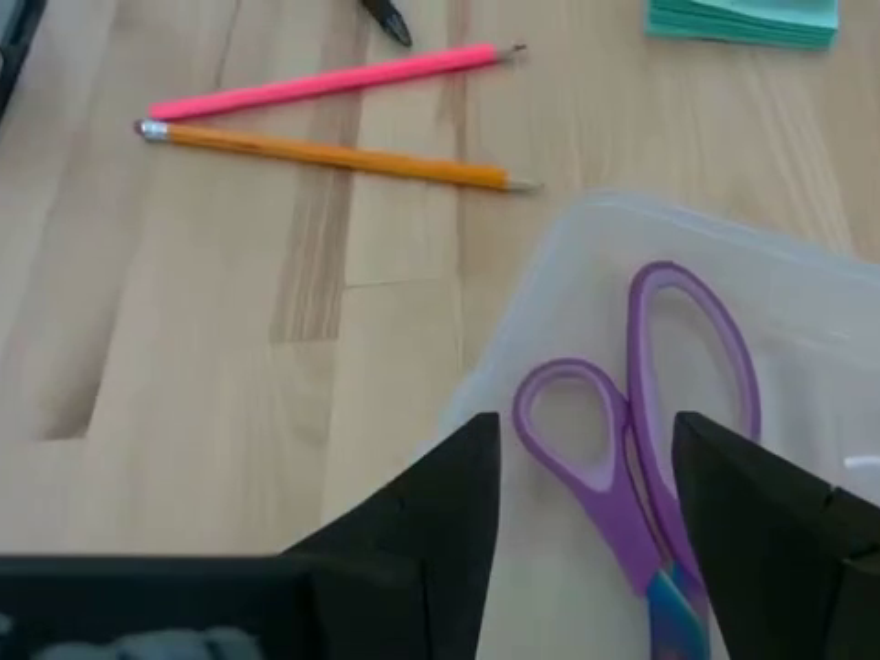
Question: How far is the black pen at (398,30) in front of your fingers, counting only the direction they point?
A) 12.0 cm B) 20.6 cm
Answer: B) 20.6 cm

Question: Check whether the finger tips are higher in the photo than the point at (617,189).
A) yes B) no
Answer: B) no

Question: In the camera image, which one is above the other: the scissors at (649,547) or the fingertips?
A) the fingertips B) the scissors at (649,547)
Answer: A) the fingertips

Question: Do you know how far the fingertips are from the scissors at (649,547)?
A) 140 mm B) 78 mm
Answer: B) 78 mm

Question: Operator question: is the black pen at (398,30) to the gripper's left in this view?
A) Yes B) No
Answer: A) Yes

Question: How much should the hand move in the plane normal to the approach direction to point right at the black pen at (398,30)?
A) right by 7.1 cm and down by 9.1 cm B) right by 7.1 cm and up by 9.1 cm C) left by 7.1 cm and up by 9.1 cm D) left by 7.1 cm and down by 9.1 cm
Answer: C) left by 7.1 cm and up by 9.1 cm

